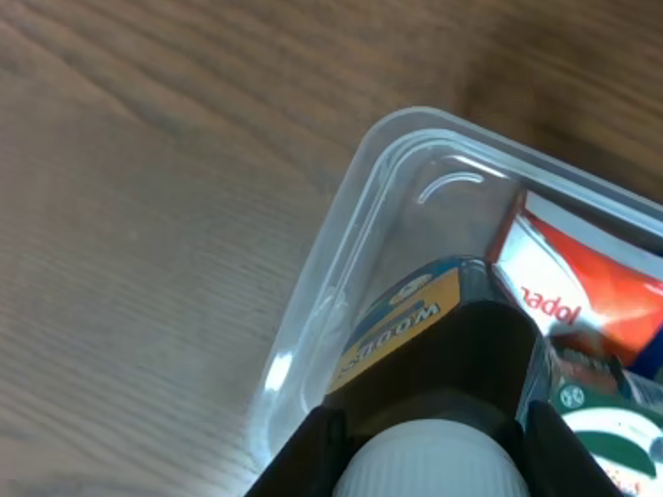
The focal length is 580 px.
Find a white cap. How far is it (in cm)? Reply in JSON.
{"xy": [430, 494], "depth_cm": 7.0}
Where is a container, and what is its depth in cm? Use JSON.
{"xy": [437, 175], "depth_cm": 26.7}
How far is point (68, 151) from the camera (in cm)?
28.1
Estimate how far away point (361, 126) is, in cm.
26.7
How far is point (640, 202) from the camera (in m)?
0.256
